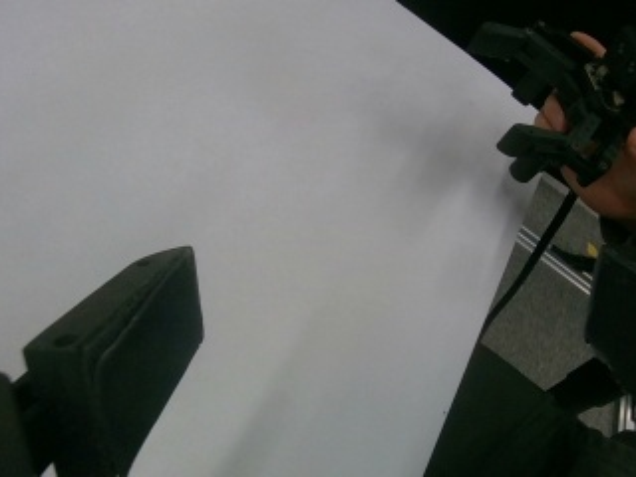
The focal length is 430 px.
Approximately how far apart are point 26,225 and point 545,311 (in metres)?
1.313

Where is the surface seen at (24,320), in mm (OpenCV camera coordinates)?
(-155, 44, 240)

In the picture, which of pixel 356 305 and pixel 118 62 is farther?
pixel 118 62

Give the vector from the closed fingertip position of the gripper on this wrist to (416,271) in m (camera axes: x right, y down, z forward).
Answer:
(0.061, 0.019, 0.229)

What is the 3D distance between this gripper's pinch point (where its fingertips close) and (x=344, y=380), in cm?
18.8

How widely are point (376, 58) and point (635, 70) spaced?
24.7 cm

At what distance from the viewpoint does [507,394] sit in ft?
1.490

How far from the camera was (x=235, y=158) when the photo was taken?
0.335m

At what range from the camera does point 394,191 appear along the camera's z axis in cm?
37.4

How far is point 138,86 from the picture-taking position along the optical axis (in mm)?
336

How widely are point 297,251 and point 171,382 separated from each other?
0.229 meters

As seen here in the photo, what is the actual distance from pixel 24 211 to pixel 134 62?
0.147m

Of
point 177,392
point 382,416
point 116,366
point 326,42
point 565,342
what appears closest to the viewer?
point 116,366

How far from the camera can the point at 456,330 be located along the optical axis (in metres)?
0.327

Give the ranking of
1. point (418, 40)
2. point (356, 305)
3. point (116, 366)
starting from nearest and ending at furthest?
1. point (116, 366)
2. point (356, 305)
3. point (418, 40)

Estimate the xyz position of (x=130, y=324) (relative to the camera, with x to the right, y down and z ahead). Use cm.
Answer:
(-3.0, 1.4, 7.2)

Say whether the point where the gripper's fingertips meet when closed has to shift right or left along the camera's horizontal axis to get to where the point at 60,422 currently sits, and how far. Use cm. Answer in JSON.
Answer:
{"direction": "left", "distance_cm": 5.5}

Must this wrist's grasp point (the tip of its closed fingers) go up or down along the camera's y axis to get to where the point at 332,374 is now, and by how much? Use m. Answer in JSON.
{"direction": "down", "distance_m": 0.081}

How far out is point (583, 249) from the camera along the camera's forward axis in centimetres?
140.6

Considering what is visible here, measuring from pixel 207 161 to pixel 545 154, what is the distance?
238mm

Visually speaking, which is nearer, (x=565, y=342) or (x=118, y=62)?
(x=118, y=62)

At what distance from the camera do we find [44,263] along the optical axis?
256mm

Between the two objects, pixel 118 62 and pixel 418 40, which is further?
pixel 418 40

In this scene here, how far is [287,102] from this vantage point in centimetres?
38.1

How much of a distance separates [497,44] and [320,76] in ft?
0.534

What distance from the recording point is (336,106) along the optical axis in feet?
1.313

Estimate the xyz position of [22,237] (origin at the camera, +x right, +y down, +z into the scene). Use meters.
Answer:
(-0.168, -0.001, 0.259)
